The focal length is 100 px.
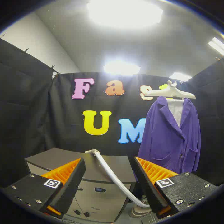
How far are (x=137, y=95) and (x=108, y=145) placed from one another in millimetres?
752

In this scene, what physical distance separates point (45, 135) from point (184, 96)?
134.4 centimetres

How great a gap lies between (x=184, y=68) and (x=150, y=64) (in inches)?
54.37

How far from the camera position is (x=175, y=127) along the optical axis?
0.496m

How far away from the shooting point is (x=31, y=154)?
0.681m

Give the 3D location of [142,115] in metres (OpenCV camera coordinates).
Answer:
(0.357, 0.037, 1.139)

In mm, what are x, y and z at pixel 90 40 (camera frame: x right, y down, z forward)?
(-455, -1842, 1710)

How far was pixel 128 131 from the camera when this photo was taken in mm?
1098

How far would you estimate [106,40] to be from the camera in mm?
1761

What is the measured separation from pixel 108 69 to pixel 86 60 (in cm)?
96.7

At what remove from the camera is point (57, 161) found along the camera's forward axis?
1.363 feet

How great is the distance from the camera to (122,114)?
1153mm

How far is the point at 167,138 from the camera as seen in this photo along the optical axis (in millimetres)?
511

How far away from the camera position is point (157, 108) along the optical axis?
22.12 inches

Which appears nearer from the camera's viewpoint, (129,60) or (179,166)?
(179,166)

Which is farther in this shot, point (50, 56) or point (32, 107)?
point (50, 56)

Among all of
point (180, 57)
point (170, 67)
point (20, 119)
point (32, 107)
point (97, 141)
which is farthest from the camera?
point (170, 67)
